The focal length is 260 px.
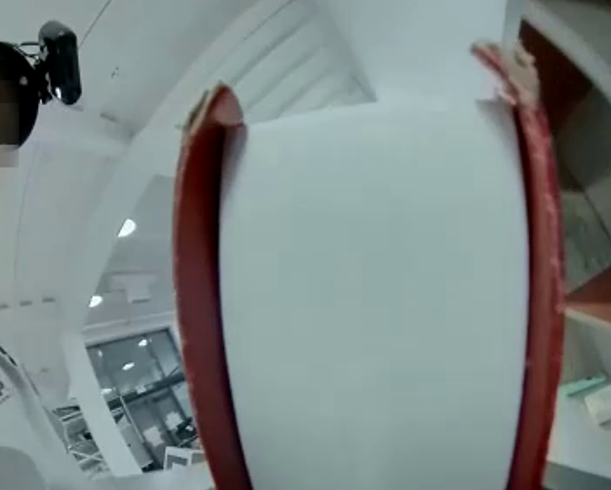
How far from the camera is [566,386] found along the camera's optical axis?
361 mm

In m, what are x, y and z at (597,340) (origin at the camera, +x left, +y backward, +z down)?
(-0.622, -0.315, 0.180)

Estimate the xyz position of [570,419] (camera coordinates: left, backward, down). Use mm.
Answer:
(-559, -296, 365)

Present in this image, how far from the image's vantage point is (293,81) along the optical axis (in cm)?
176.8

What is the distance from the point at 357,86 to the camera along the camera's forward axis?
196.9 cm

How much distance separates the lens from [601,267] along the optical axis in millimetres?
208

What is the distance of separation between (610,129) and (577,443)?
55.9cm

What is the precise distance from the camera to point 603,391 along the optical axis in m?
0.252

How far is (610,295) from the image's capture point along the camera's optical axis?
5.92 inches

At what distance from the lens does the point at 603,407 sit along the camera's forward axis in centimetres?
22.7

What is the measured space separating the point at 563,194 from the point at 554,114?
0.138m

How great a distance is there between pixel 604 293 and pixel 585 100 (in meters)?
0.210

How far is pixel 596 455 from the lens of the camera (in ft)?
0.569

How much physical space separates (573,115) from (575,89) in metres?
0.064

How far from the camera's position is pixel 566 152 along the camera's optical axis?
23.3cm

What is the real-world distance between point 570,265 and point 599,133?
0.580ft

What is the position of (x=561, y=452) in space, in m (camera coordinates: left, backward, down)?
(-0.472, -0.242, 0.389)

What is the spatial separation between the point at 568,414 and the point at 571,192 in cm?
51.8
